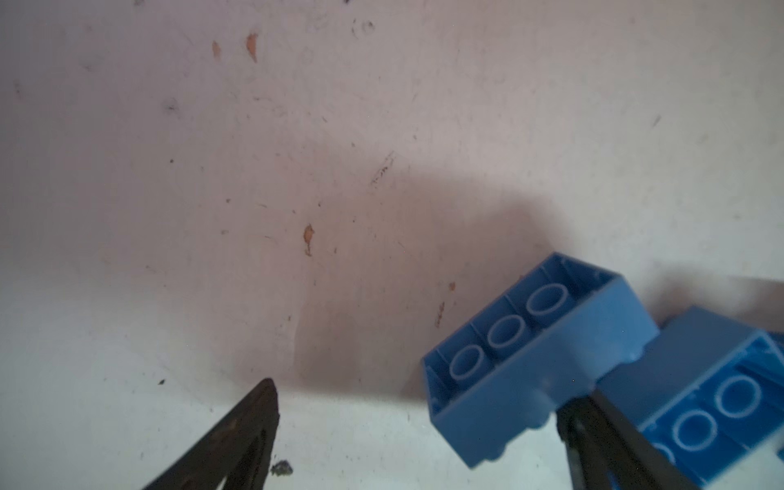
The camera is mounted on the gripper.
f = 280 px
In real life, the blue brick at x=567, y=324 is about 7 cm long.
In this image, the depth of the blue brick at x=567, y=324 is roughly 8 cm.
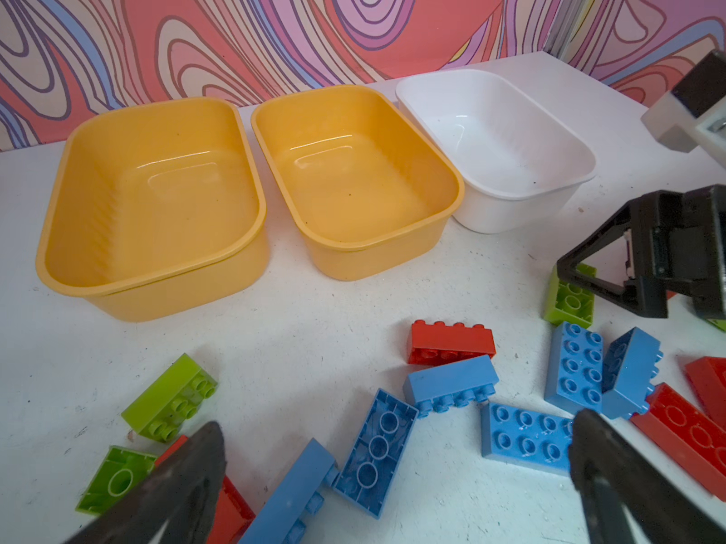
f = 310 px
In this image, the depth of the blue brick at x=362, y=484 is roughly 19 cm.
